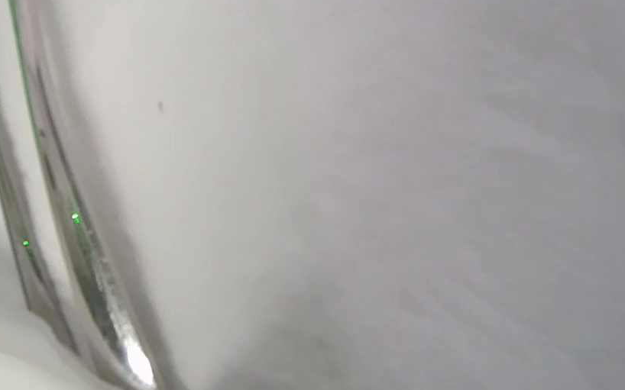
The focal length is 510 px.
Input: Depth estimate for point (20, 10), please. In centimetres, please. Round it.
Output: 9cm
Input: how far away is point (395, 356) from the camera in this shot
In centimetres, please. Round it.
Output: 8cm
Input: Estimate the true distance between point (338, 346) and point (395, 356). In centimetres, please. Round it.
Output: 1cm
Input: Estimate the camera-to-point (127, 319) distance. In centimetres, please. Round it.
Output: 10cm
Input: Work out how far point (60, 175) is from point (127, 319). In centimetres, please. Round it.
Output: 3cm
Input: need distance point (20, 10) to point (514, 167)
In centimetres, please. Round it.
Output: 9cm
